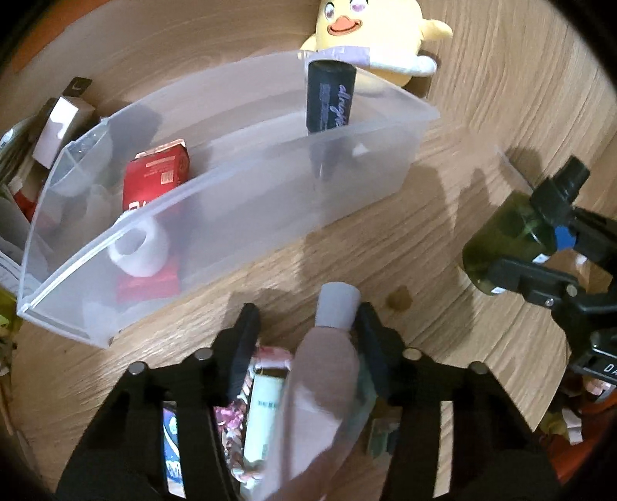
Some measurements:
distance from the surface at column 322, row 170 to the surface at column 154, row 150	15.7 centimetres
the surface at column 191, row 165 → the surface at column 502, row 340 length	28.9 centimetres
Euclidean the surface at column 160, row 239–the surface at column 334, row 310	8.3 centimetres
nearest pick (the surface at column 191, row 165, the surface at column 264, row 53)	The surface at column 191, row 165
